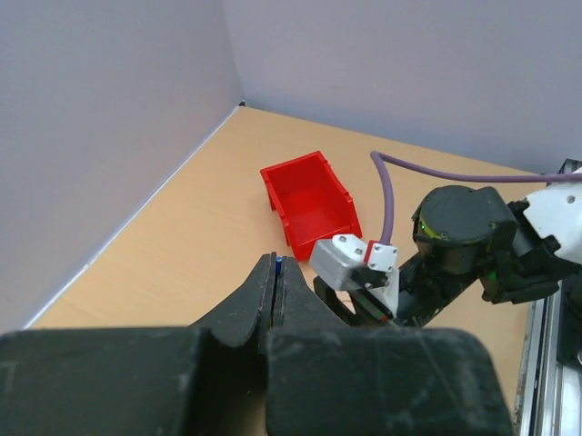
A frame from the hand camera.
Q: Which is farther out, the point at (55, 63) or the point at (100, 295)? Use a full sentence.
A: As for the point at (55, 63) and the point at (100, 295), the farther away is the point at (100, 295).
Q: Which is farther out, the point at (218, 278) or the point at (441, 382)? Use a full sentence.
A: As for the point at (218, 278) and the point at (441, 382), the farther away is the point at (218, 278).
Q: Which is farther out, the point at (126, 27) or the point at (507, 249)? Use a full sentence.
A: As for the point at (126, 27) and the point at (507, 249), the farther away is the point at (126, 27).
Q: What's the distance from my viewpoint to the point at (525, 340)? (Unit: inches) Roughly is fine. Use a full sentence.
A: The point at (525, 340) has a depth from the camera of 20 in.
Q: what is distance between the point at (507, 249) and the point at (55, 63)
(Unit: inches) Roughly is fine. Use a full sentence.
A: The Euclidean distance from the point at (507, 249) to the point at (55, 63) measures 24 in.
